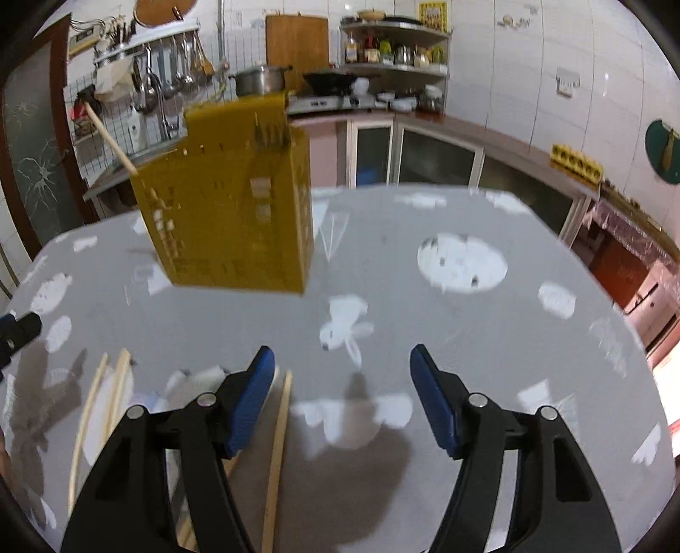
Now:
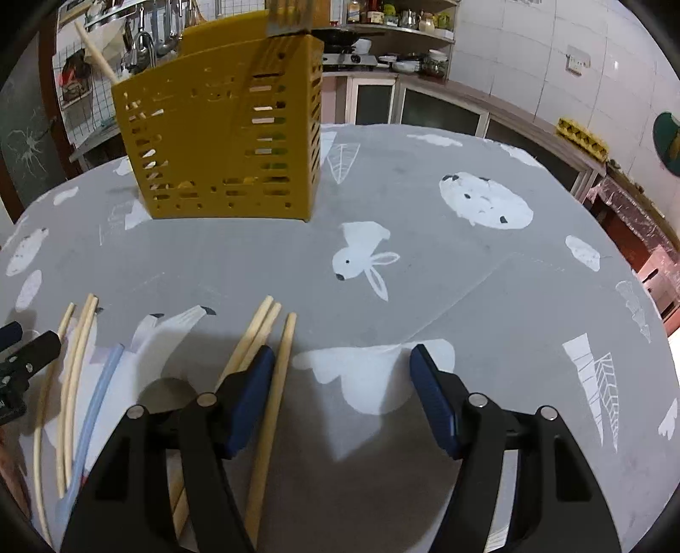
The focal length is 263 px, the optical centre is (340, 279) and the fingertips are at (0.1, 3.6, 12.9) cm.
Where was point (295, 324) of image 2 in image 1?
[291, 380]
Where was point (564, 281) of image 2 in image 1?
[530, 334]
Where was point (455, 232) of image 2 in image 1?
[426, 300]
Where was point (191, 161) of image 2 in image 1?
[203, 245]
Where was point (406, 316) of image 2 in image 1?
[376, 377]
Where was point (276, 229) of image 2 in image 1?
[276, 303]
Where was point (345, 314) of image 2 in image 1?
[328, 375]
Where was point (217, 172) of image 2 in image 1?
[226, 256]
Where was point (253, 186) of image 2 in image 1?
[256, 268]
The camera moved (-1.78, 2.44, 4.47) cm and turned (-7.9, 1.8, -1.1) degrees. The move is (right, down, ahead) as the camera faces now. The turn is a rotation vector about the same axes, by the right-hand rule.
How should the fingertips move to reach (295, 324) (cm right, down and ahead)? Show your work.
Same point in image 1: (291, 380)
Lens distortion: too large to triangulate
Depth ~ 13.2 cm
Right of the camera = (x - centre x) * depth / focal length = (295 - 340) * 13.2 / 263 = -2.3 cm
Down from the camera = (y - centre y) * depth / focal length = (324 - 279) * 13.2 / 263 = 2.3 cm
Offset = (right, down, depth) - fingertips = (-2.3, 2.3, 13.2) - (0.1, 3.6, 12.9) = (-2.4, -1.3, 0.3) cm
Between the fingers? maybe
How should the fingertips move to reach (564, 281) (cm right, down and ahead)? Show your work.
Same point in image 1: (530, 334)
Lens distortion: too large to triangulate
Depth ~ 16.0 cm
Right of the camera ~ 18.7 cm
Down from the camera ~ 0.2 cm
Offset = (right, down, depth) - fingertips = (18.7, 0.2, 16.0) - (0.1, 3.6, 12.9) = (18.6, -3.4, 3.1) cm
Between the fingers? no
